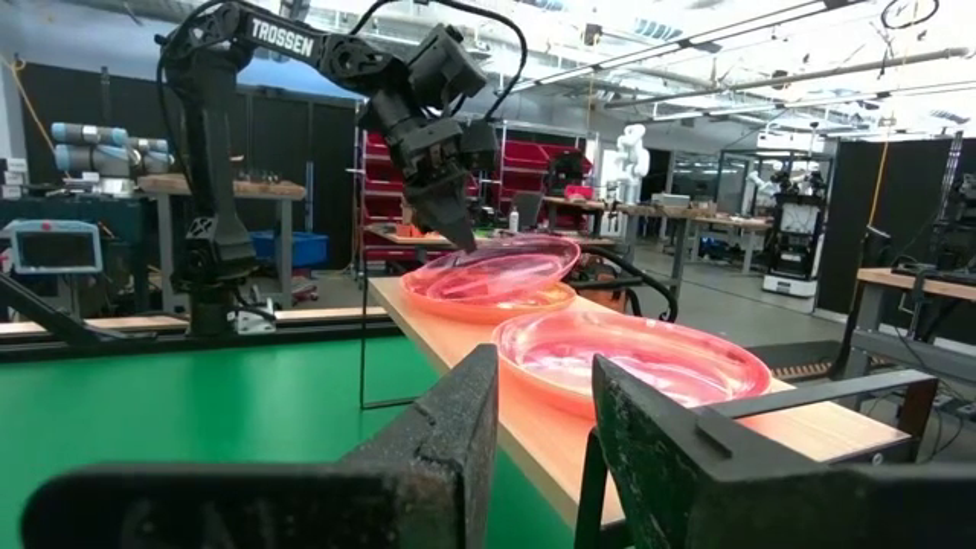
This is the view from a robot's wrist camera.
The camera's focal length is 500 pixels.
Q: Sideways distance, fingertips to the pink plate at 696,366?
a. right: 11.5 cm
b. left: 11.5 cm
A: a
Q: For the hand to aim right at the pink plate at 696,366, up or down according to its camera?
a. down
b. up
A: a
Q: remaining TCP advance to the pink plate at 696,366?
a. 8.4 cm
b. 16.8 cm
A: b
